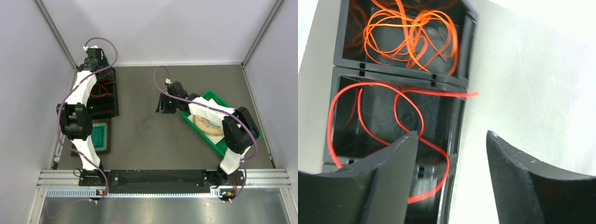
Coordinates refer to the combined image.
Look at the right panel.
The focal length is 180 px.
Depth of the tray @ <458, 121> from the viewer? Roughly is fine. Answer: 29 cm
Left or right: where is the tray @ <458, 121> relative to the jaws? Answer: right
